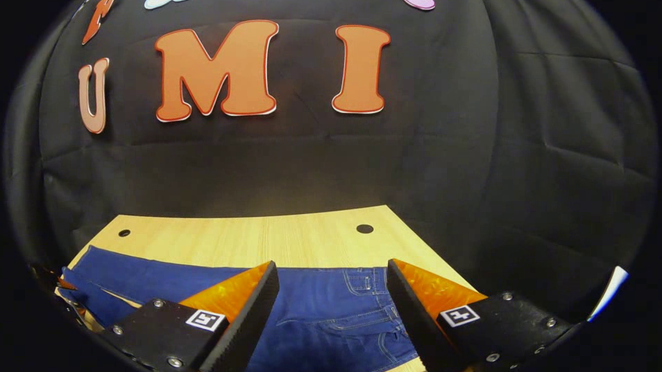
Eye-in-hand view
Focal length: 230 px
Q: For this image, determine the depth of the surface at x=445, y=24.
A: 478 millimetres
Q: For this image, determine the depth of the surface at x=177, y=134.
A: 486 millimetres
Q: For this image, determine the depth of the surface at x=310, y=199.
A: 698 millimetres
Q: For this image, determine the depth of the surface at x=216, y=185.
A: 595 millimetres
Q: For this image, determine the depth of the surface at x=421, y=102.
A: 612 millimetres
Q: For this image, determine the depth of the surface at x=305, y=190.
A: 674 millimetres
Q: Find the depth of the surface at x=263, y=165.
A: 599 millimetres
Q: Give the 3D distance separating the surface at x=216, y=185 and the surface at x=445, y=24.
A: 956 millimetres
